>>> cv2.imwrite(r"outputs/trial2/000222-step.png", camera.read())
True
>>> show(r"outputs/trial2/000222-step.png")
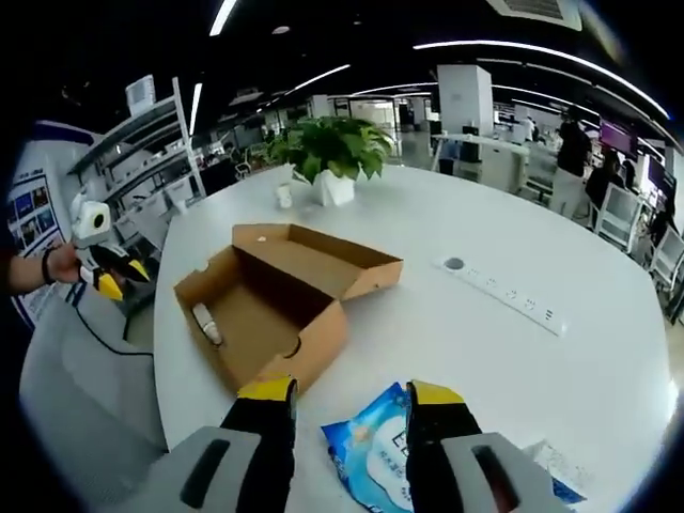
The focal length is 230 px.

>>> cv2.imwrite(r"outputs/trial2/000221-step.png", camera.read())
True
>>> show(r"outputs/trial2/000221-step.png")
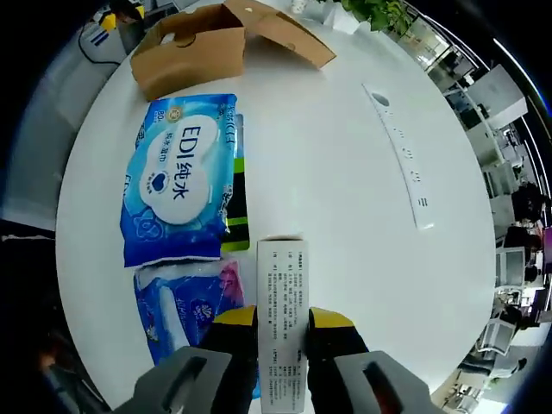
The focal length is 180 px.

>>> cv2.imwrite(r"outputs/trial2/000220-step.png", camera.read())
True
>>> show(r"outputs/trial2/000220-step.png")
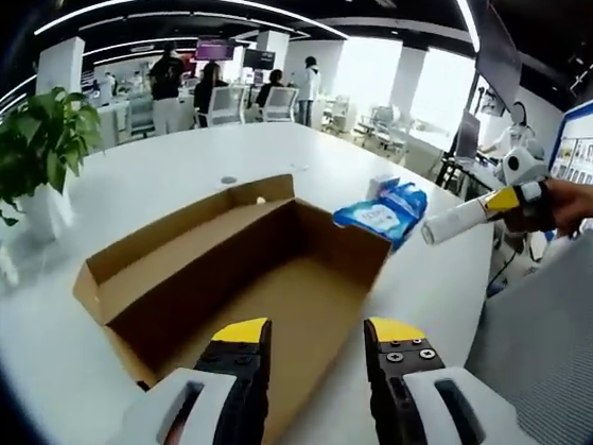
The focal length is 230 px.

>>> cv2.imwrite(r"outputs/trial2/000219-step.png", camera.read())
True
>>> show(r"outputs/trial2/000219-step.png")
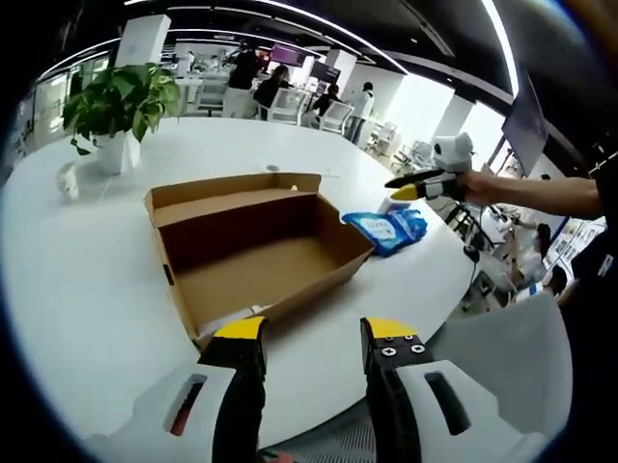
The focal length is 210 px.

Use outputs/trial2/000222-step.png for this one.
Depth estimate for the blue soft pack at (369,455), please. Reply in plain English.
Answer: The range from the camera to the blue soft pack at (369,455) is 16.5 centimetres.
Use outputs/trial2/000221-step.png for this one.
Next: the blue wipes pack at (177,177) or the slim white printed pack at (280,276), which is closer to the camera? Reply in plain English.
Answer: Between the blue wipes pack at (177,177) and the slim white printed pack at (280,276), the one that comes first in depth is the slim white printed pack.
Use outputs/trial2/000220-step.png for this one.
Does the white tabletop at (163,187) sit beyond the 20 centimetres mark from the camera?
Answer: Yes
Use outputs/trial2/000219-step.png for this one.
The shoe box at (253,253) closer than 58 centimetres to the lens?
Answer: Yes
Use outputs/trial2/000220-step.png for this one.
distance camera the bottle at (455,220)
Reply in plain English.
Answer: Judging by eye, the bottle at (455,220) is 19.4 centimetres from the camera.
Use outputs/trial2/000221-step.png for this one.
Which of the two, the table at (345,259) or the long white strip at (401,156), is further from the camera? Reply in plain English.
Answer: Of the table at (345,259) and the long white strip at (401,156), the one farther from the camera is the long white strip.
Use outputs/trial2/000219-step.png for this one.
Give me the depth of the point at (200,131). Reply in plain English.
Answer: The camera sees the point at (200,131) at a depth of 65.7 centimetres.
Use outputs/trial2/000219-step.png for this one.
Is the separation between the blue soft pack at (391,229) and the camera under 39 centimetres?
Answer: No
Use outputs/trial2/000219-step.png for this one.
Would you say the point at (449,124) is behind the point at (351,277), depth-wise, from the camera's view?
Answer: Yes
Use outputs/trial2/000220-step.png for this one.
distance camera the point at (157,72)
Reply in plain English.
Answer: The camera sees the point at (157,72) at a depth of 178.1 centimetres.
